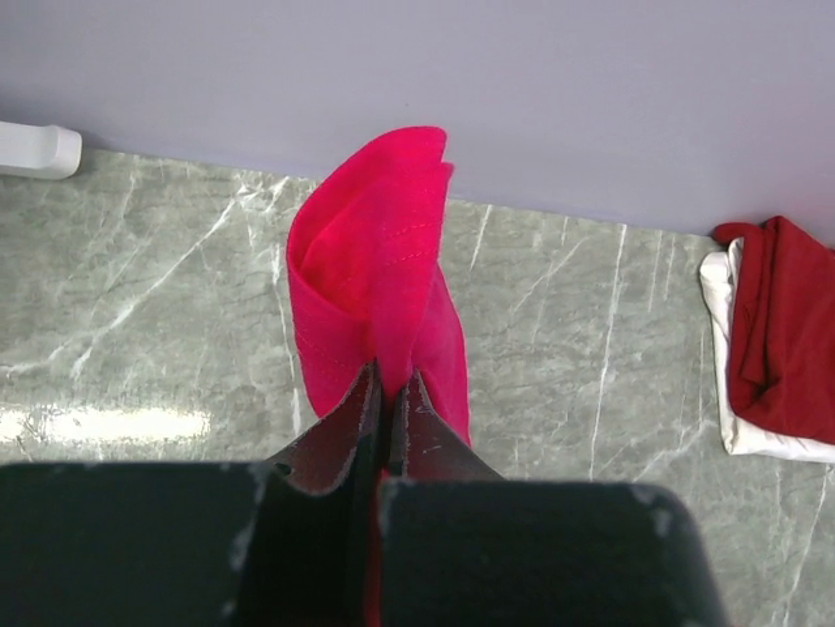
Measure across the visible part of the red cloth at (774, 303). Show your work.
Actual size ~ 21.0 cm
Opposite edges: (774, 218), (774, 431)
Apparent size = 431 - 218 = 213 px
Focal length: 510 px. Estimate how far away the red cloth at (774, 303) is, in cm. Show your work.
Depth = focal length * actual size / apparent size = 510 * 21.0 / 213 = 50.3 cm
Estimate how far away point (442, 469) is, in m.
0.08
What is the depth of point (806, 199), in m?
0.47
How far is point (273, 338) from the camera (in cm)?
37.4
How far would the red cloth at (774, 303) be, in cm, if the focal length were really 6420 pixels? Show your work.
Depth = focal length * actual size / apparent size = 6420 * 21.0 / 213 = 633.0 cm
